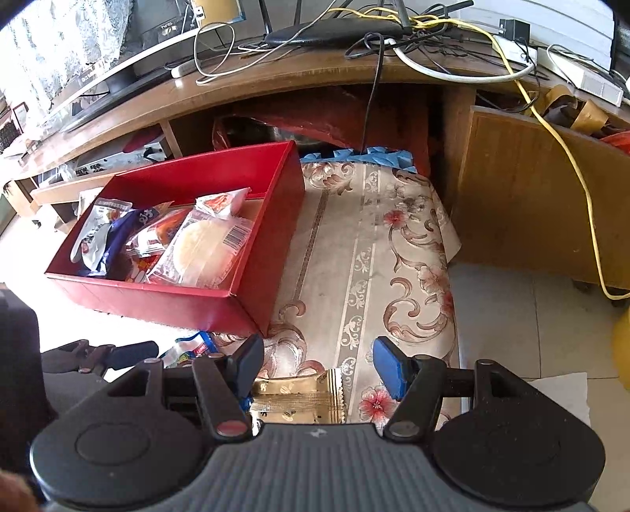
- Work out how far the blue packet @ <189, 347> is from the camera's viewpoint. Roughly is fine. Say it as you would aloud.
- Twenty-three centimetres
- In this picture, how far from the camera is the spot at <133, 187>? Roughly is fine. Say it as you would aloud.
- Thirty-four centimetres
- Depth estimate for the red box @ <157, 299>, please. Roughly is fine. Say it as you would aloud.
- Twenty centimetres
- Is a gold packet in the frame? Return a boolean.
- True
